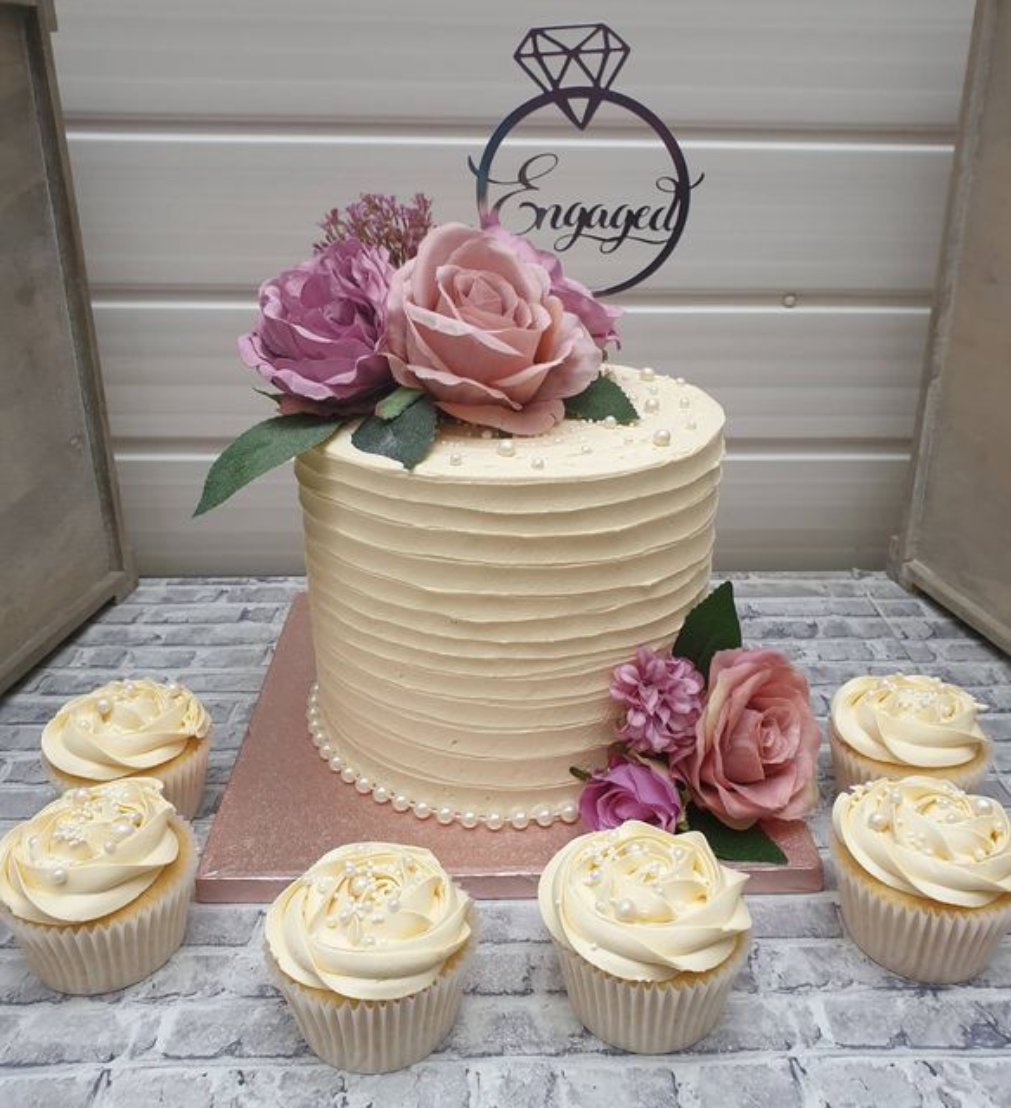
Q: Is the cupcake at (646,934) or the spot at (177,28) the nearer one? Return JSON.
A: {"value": "cupcake at (646,934)"}
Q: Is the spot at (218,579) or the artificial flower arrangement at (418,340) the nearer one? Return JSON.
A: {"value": "artificial flower arrangement at (418,340)"}
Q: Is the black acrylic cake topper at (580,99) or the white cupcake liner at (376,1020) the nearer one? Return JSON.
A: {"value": "white cupcake liner"}
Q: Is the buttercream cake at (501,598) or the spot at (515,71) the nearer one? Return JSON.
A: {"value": "buttercream cake at (501,598)"}
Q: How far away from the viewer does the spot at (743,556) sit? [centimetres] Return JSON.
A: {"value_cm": 100.1}
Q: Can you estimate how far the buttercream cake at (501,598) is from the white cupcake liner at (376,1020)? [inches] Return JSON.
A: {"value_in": 6.5}
